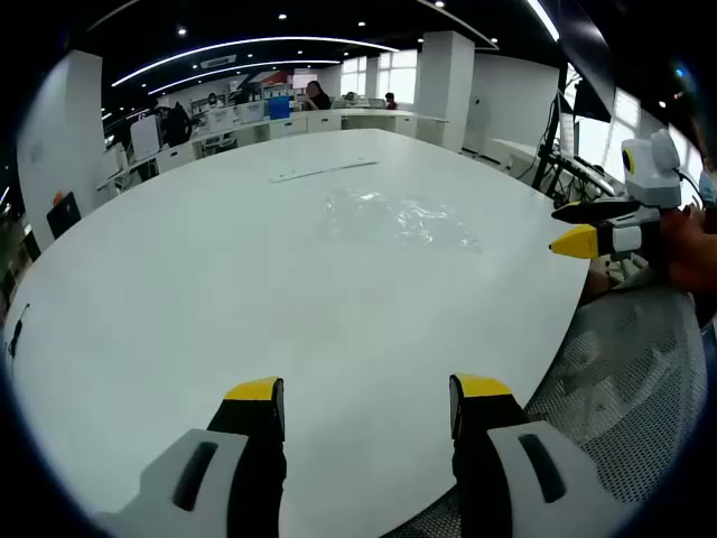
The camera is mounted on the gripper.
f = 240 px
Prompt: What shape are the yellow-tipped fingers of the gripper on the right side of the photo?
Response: Tapered and pointed

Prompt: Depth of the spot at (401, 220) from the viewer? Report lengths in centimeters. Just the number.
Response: 37.3

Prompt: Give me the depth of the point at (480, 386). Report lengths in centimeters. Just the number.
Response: 8.4

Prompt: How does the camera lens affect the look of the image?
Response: Wide-angle distortion with dark corners

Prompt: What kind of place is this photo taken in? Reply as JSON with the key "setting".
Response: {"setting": "indoor office"}

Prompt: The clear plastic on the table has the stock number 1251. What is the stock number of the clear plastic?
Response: The clear plastic's stock number is 1251.

